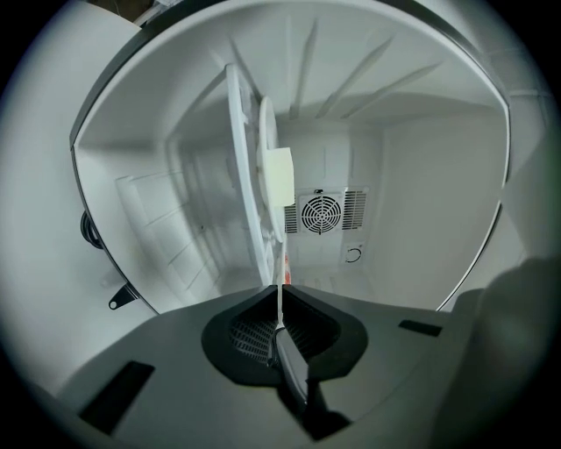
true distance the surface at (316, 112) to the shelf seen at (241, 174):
0.16 meters
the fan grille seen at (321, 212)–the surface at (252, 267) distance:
0.23 meters
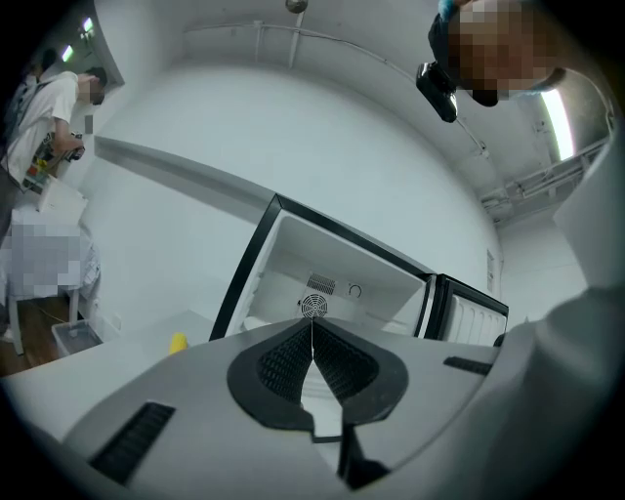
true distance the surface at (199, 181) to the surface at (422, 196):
1.58 meters
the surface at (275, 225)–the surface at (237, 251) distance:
0.61 meters
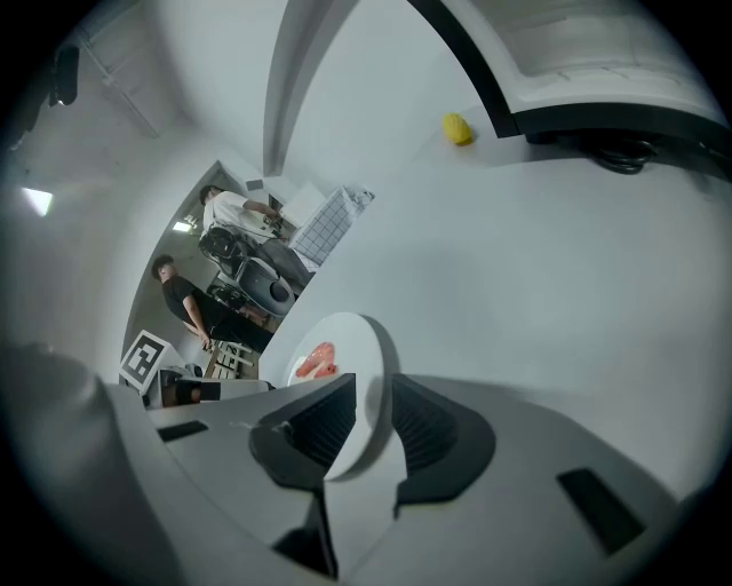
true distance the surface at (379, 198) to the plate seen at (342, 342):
0.33 meters
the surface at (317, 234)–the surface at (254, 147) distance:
1.17 meters
